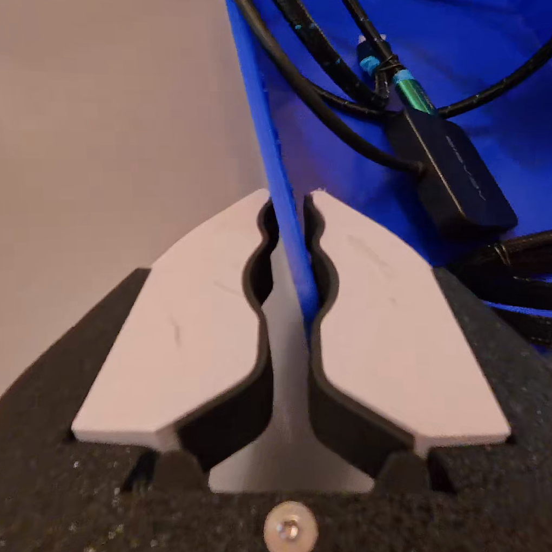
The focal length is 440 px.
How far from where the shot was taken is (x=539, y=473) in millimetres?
60

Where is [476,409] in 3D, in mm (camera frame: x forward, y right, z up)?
(67, 31, -20)

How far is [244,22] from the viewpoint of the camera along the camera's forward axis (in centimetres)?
13.5

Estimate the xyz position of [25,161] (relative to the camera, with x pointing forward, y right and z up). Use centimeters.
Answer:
(22.8, -13.0, 6.1)

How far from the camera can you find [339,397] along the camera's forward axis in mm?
70

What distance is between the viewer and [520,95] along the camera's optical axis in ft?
0.768

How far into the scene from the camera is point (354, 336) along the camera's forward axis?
0.259 feet

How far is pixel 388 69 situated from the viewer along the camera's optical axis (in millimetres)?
197

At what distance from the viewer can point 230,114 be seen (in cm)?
24.0

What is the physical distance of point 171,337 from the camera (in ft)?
0.263

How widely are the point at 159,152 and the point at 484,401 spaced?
0.207 metres

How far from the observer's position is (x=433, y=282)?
90mm

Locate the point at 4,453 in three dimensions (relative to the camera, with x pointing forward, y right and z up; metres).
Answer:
(0.065, -0.037, -0.024)
